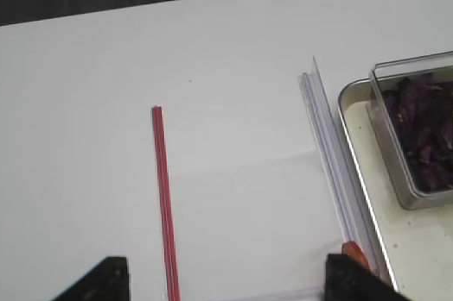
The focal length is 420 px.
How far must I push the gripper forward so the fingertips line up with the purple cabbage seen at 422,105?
About 30.5cm
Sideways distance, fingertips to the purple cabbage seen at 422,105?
19.2cm to the right
